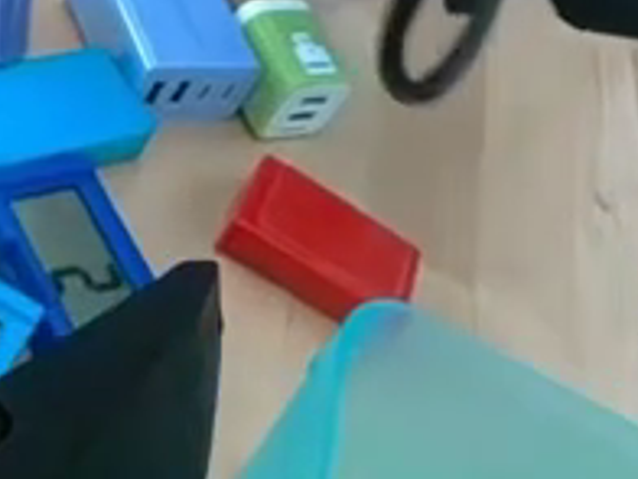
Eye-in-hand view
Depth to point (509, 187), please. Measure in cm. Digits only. 43.0
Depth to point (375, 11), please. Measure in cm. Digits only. 45.1
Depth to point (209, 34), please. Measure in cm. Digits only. 34.3
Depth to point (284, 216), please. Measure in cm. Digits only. 32.9
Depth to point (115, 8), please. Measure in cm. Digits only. 33.3
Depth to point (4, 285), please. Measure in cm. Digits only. 26.4
